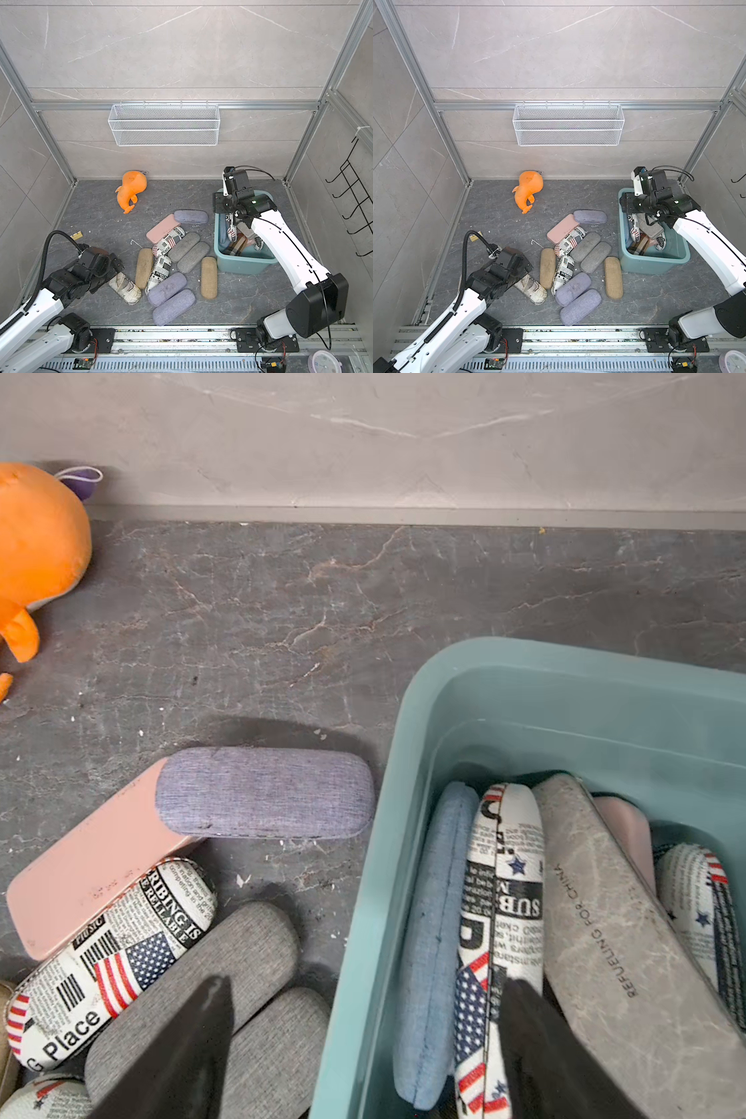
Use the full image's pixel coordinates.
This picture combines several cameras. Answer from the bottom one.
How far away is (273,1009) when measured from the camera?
29.4 cm

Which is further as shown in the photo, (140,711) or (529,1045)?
(140,711)

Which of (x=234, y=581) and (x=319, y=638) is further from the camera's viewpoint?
(x=234, y=581)

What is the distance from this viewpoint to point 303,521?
456mm

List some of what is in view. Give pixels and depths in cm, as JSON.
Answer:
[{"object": "flag-print case", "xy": [506, 869], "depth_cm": 20.4}, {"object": "blue case", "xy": [437, 950], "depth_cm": 22.8}, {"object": "grey marbled case", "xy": [635, 950], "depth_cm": 22.3}]

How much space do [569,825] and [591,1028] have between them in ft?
0.306

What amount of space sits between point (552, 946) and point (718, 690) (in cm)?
14.2

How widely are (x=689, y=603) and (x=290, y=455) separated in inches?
15.07

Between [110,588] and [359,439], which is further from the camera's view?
[110,588]

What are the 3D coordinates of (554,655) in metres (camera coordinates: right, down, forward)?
(0.078, -0.037, 0.192)

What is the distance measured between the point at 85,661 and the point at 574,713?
43.8cm

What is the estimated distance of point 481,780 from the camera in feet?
0.934

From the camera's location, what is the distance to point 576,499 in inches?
16.73

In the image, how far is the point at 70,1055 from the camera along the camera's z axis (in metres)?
0.302

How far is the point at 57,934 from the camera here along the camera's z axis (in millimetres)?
323

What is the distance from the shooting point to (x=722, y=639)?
370 mm

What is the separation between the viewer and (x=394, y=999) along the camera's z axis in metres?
0.226

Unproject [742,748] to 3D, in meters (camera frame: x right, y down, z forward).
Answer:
(0.168, 0.001, 0.204)
